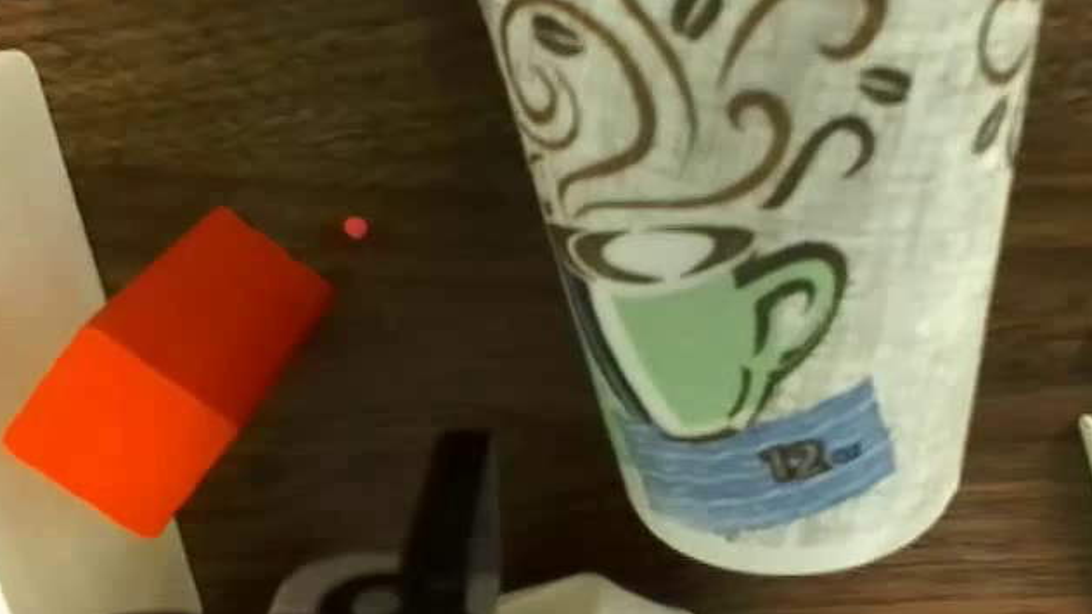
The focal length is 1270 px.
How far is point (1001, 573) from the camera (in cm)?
26.6
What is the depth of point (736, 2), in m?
0.15
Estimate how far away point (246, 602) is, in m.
0.29
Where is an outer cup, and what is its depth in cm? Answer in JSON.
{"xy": [772, 147], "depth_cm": 15.7}
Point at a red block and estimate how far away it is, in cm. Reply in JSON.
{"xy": [173, 372], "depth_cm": 19.8}
